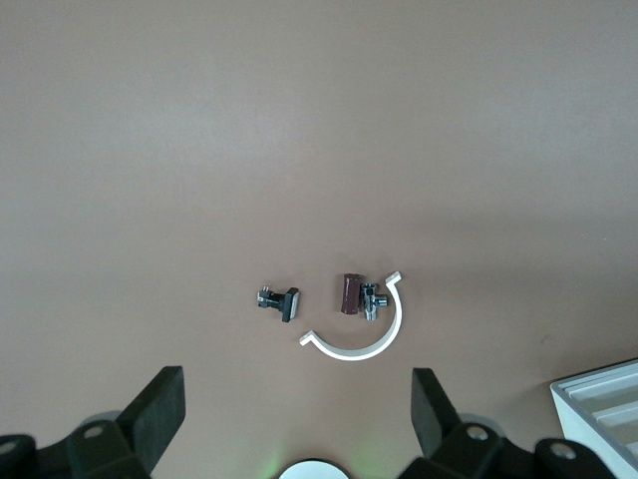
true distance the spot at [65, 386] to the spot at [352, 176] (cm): 64
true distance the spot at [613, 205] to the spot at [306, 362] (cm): 55
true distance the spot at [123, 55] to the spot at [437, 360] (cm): 70
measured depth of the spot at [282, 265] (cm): 64
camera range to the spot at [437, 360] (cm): 65
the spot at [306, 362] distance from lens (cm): 67
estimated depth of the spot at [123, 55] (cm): 58
